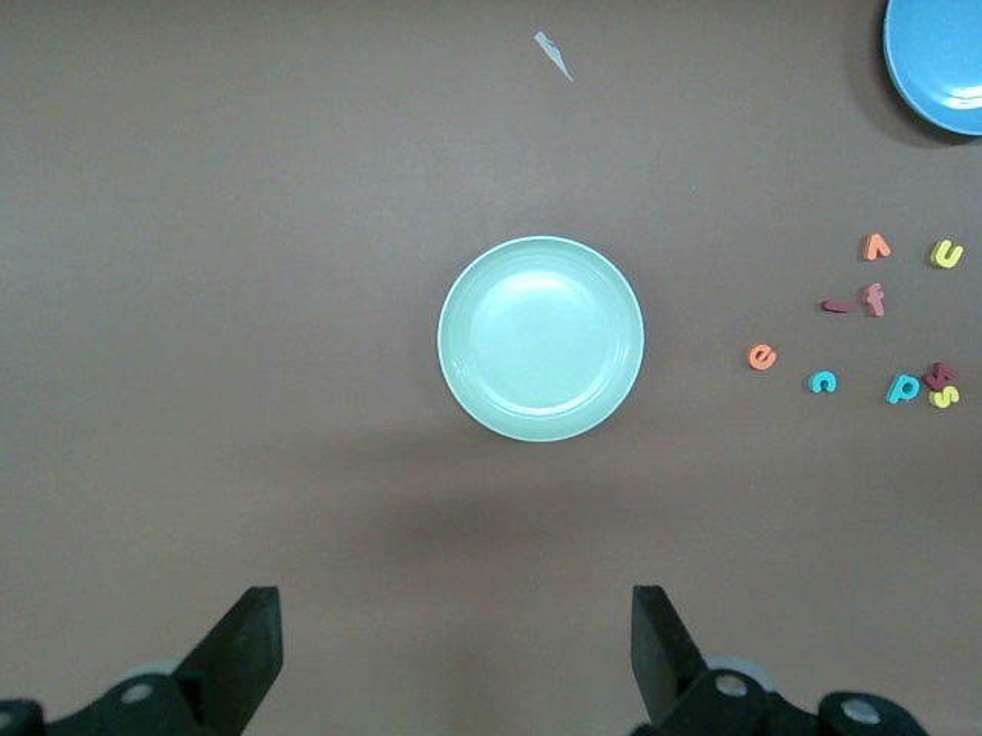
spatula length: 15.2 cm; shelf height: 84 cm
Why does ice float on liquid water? Ice floats because it is less dense than liquid water.
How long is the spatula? The spatula is 15.2 cm long.
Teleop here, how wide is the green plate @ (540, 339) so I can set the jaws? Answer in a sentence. The real width of the green plate @ (540, 339) is roughly 7.8 inches.
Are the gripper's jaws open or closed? Wide open
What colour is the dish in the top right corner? The dish in the top right corner is blue.
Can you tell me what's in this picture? A robot gripper's two black jaws reach in over a grey-brown surface holding a pale green plate, part of a blue dish, a scrap of white material and some small colourful letter-shaped pieces.
